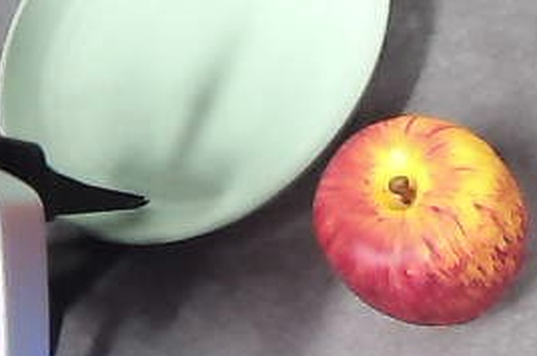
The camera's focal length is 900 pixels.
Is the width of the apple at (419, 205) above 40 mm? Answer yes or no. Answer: Yes.
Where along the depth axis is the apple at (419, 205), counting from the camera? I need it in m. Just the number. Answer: 0.296
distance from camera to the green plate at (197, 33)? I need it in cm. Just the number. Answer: 43.9
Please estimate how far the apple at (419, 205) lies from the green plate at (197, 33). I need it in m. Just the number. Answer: 0.194
